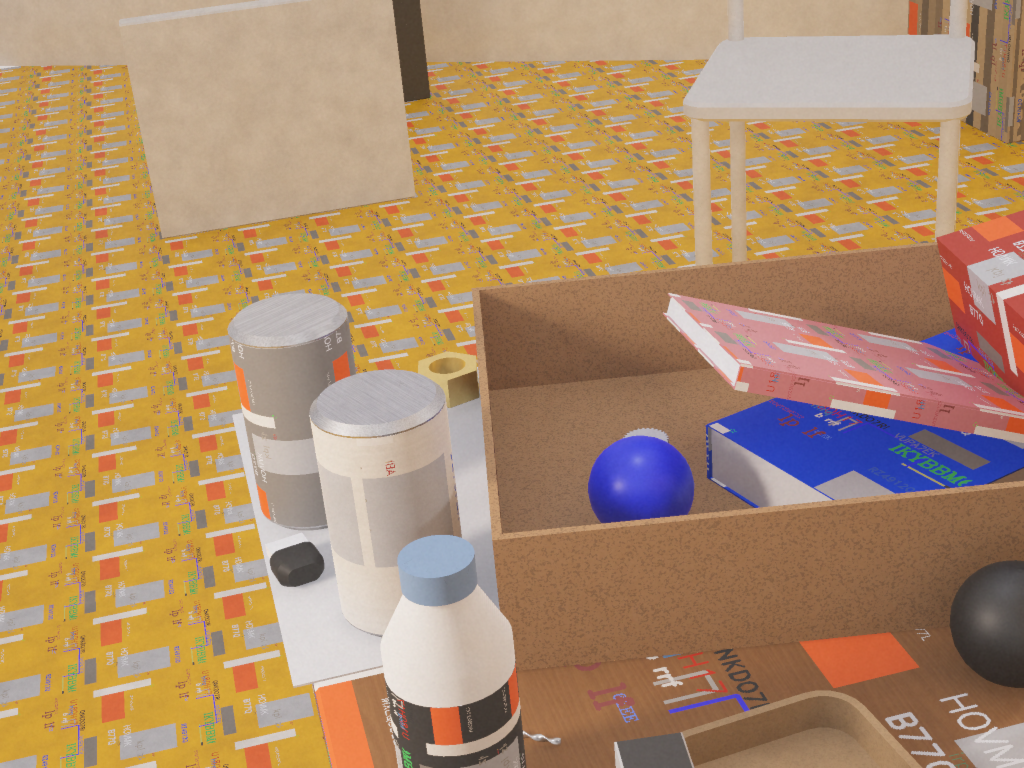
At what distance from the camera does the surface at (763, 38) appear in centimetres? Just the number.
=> 262.2
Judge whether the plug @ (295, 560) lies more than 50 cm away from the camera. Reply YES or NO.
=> YES
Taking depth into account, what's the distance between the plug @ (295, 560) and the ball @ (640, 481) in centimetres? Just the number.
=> 18.8
